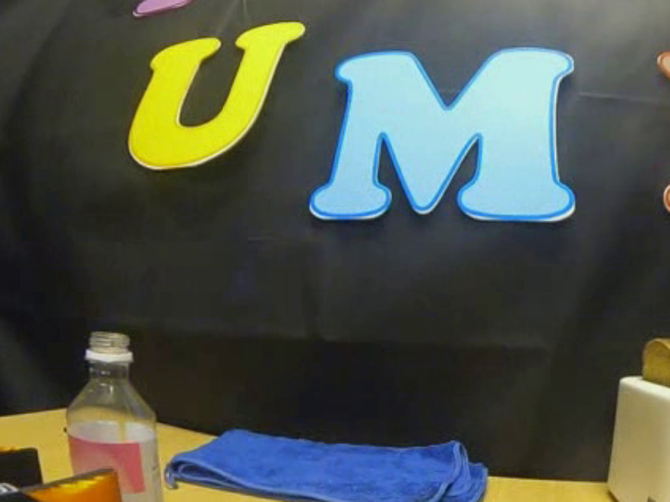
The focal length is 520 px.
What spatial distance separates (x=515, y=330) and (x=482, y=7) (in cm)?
58.5

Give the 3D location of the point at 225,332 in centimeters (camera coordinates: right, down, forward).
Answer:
(-16.2, 12.4, 70.2)

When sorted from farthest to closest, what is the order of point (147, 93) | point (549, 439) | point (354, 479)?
point (147, 93), point (549, 439), point (354, 479)

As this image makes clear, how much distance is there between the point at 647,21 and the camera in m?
0.617

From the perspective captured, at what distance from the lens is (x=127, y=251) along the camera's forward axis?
0.785m

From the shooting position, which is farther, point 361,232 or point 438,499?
point 361,232

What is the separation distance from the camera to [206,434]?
27.88 inches

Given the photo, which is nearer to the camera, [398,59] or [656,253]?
[656,253]

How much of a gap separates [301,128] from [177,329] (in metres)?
0.375

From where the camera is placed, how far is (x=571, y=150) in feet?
1.963

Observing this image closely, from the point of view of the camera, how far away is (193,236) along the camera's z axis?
746 mm

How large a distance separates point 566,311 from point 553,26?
50.8cm

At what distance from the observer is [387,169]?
2.185ft

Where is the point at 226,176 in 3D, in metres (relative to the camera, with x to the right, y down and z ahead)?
(-0.169, -0.129, 0.747)

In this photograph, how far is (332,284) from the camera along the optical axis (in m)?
0.657

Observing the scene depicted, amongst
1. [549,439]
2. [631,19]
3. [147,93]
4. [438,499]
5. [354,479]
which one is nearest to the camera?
[438,499]

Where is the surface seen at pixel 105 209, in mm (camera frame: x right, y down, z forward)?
(-410, -94, 812)

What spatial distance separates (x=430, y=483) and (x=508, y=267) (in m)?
0.307

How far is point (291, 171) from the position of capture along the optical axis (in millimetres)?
712

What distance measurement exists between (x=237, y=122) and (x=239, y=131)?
0.021 m

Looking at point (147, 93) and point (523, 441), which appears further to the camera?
point (147, 93)

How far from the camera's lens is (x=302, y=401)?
0.655 meters

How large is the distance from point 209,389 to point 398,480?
34.8cm
